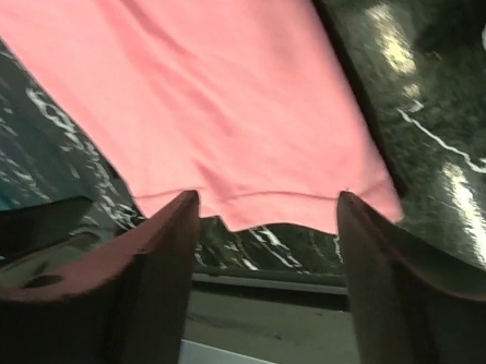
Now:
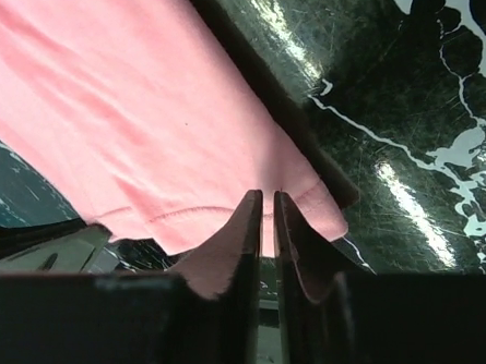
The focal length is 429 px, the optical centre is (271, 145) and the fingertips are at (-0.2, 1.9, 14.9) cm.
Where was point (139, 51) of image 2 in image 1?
[264, 63]
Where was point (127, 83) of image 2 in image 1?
[239, 86]
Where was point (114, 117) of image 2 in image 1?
[213, 111]
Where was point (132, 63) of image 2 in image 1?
[257, 72]
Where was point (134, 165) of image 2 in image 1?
[218, 151]
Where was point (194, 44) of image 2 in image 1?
[323, 65]
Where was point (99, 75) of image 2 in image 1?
[214, 77]
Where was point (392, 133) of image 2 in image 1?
[459, 144]
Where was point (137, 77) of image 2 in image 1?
[252, 83]
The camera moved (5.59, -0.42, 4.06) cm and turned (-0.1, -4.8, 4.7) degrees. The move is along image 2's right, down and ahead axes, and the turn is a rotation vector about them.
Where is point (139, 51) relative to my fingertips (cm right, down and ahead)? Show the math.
Same point in image 1: (264, 63)
Lens distortion: small
With the camera's turn undone = (264, 63) rotated by (0.1, 4.8, -4.7) degrees = (293, 61)
Shift in x = 293 - 139 = 154 px
Pixels from centre = 293 - 271 = 22 px
Depth = (focal length * move right - pixels from centre * move ahead) / shift = (429 * 5.59 - 22 * 4.06) / 154 = (2398.11 - 89.32) / 154 = 2308.79 / 154 = 15.0 cm
Right of the camera = (x - centre x) * depth / focal length = (139 - 271) * 15.0 / 429 = -4.6 cm
Down from the camera = (y - centre y) * depth / focal length = (51 - 145) * 15.0 / 429 = -3.3 cm
Offset = (right, down, depth) - fingertips = (-4.6, -3.3, 15.0) - (-0.2, 1.9, 14.9) = (-4.4, -5.2, 0.1) cm
Would the fingertips close on that exact spot? no
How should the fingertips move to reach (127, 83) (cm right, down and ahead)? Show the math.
Same point in image 1: (239, 86)
Lens distortion: small
With the camera's turn undone = (239, 86) rotated by (0.1, 4.8, -4.7) degrees = (270, 87)
Shift in x = 270 - 127 = 143 px
Pixels from centre = 270 - 271 = -1 px
Depth = (focal length * move right - pixels from centre * move ahead) / shift = (429 * 5.59 - (-1) * 4.06) / 143 = (2398.11 - (-4.06)) / 143 = 2402.17 / 143 = 16.8 cm
Right of the camera = (x - centre x) * depth / focal length = (127 - 271) * 16.8 / 429 = -5.6 cm
Down from the camera = (y - centre y) * depth / focal length = (83 - 145) * 16.8 / 429 = -2.4 cm
Offset = (right, down, depth) - fingertips = (-5.6, -2.4, 16.8) - (-0.2, 1.9, 14.9) = (-5.4, -4.3, 1.9) cm
Would the fingertips close on that exact spot? no
